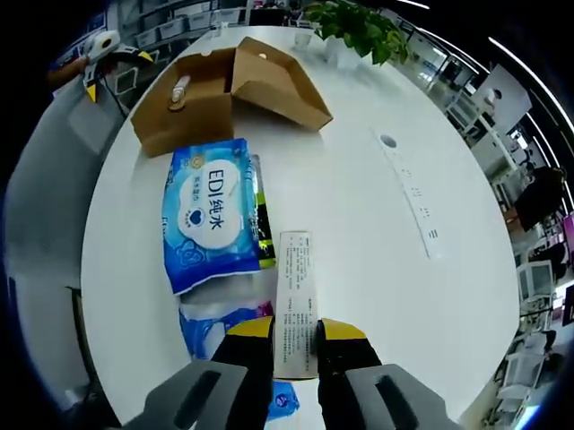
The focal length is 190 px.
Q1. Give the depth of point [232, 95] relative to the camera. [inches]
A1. Measured from the camera, point [232, 95] is 7.4 in away.

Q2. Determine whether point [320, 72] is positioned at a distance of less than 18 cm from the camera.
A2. nope

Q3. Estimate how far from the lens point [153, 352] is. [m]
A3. The estimated depth of point [153, 352] from the camera is 0.143 m.

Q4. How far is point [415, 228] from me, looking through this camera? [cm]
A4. In camera coordinates, point [415, 228] has a depth of 26.9 cm.

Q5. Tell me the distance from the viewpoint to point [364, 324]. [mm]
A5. Along the camera's viewing axis, point [364, 324] is 203 mm out.

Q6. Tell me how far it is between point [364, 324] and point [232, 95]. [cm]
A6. The real-world distance between point [364, 324] and point [232, 95] is approximately 33.3 cm.

